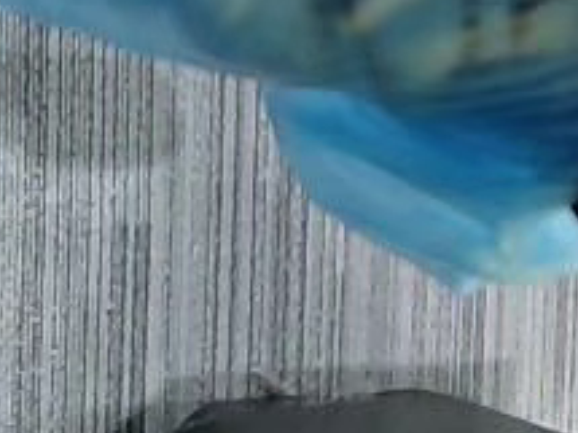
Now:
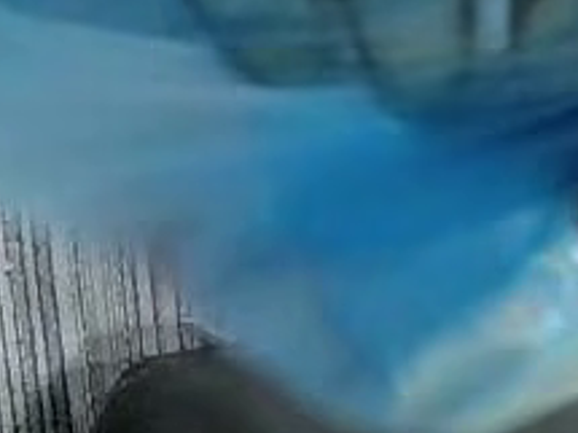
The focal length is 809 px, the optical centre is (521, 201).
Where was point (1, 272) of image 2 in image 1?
[103, 311]
